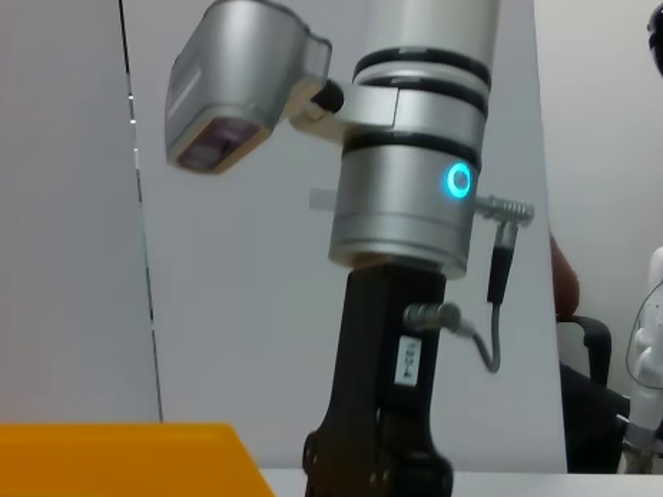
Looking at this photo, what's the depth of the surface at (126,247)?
0.879 m
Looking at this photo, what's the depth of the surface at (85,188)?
0.819 m
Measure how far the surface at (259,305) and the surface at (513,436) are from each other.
0.274 m
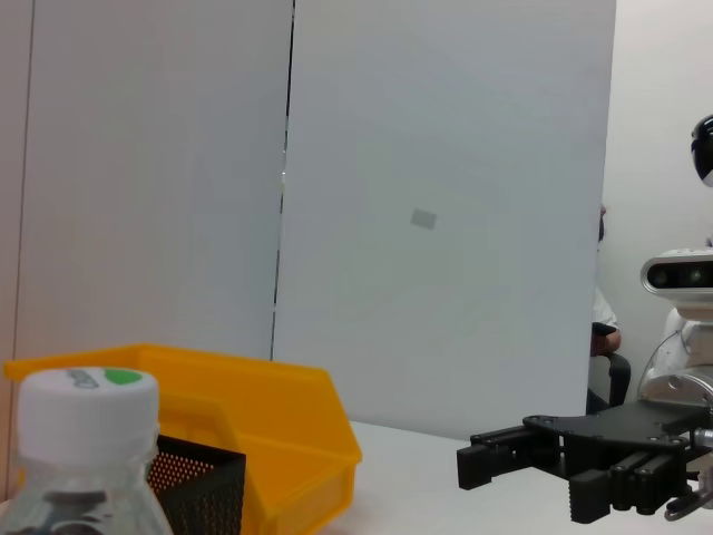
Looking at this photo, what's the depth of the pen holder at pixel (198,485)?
0.304 m
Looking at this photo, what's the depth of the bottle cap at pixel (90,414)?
0.156 m
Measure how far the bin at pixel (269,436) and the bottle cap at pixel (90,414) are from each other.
0.395 m
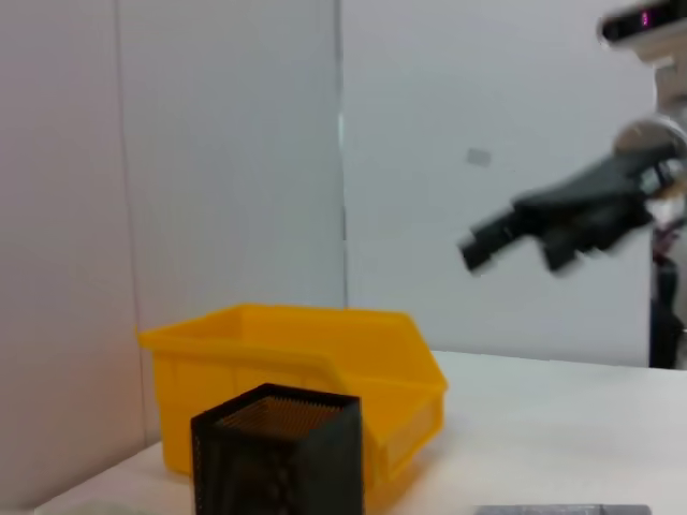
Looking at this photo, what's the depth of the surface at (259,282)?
0.786 m
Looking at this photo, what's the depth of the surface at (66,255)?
0.546 m
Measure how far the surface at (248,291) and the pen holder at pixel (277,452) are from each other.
0.445 m
